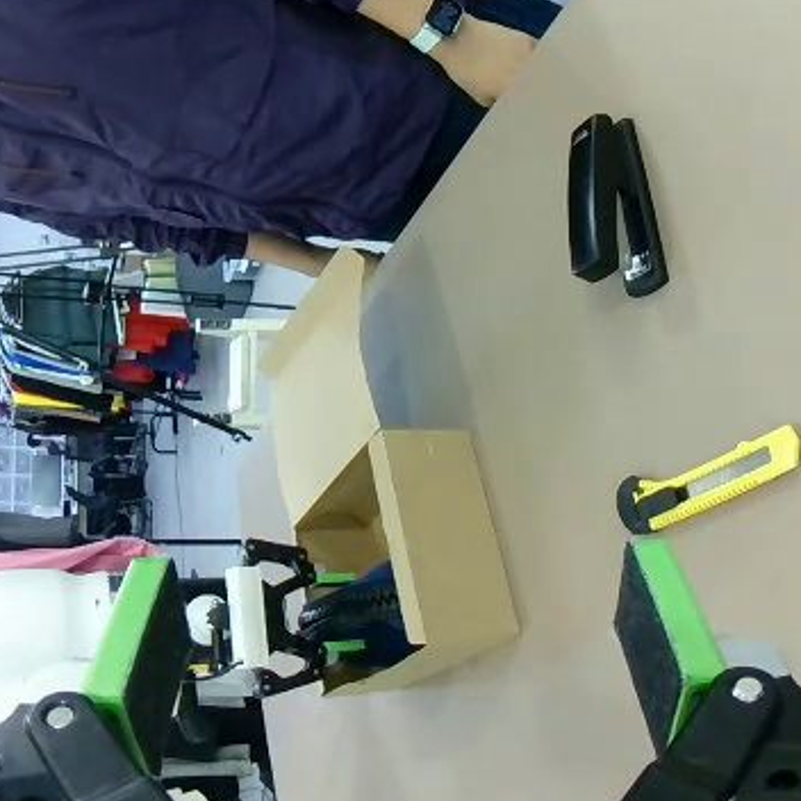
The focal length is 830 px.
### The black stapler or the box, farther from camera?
The box.

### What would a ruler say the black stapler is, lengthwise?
~11.5 centimeters.

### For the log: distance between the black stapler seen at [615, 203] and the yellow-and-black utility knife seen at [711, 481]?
~18.3 centimeters.

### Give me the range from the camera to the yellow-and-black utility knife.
~44.4 centimeters.

